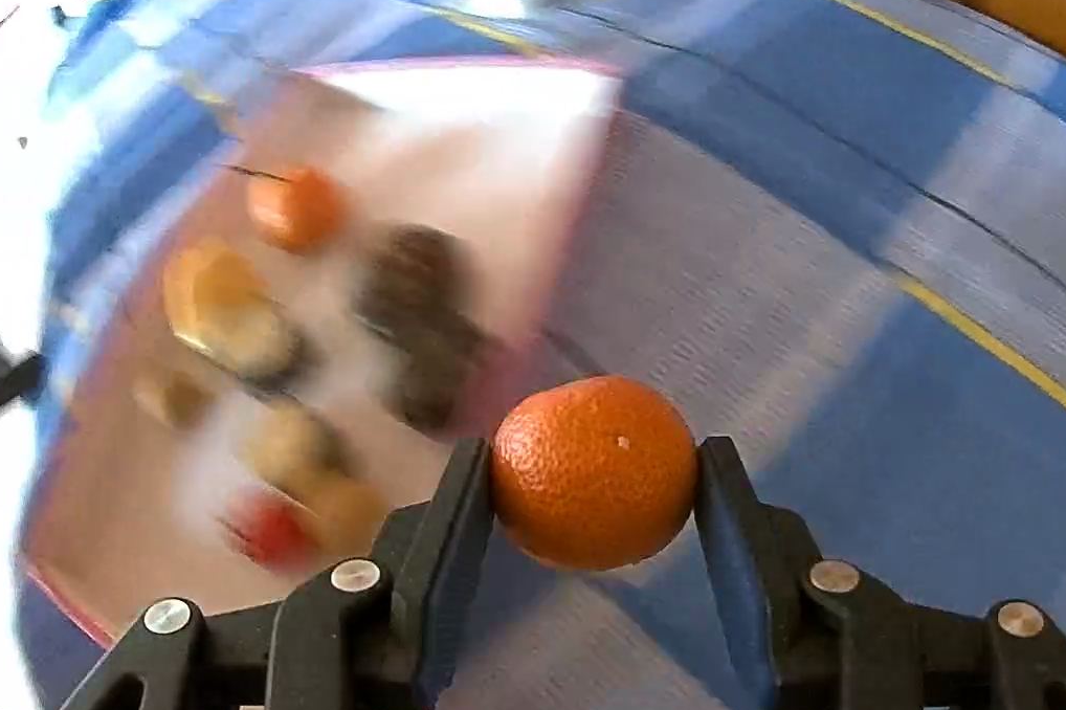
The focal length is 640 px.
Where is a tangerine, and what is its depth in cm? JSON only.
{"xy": [592, 464], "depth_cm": 10.4}
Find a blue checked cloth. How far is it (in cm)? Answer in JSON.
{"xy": [981, 317], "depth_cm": 21.4}
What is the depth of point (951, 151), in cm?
26.1
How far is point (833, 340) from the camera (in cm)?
22.0
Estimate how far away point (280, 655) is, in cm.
5.9
